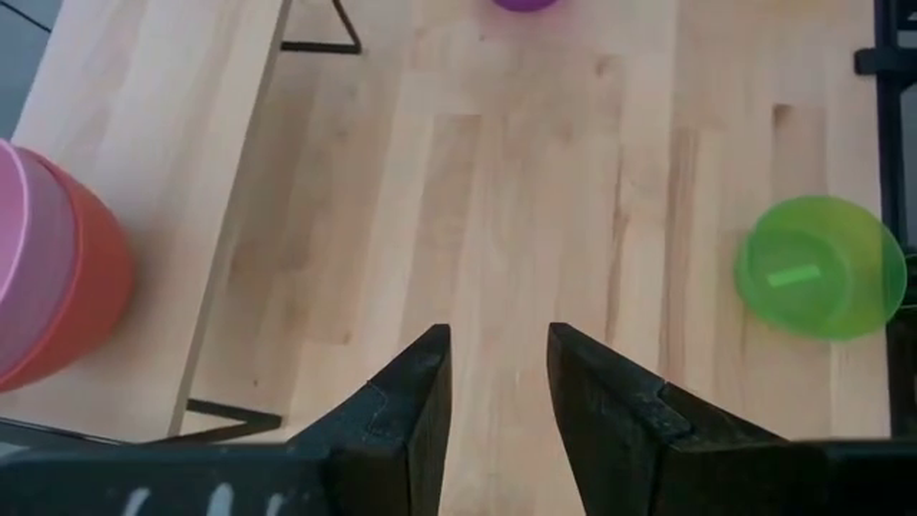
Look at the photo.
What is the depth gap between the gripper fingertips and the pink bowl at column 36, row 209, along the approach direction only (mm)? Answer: 131
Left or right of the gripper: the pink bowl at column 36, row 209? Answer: left
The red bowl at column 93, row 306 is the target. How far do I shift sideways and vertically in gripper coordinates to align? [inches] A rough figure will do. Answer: left 9; down 2
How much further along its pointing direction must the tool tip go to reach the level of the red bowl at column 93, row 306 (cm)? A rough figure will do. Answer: 14
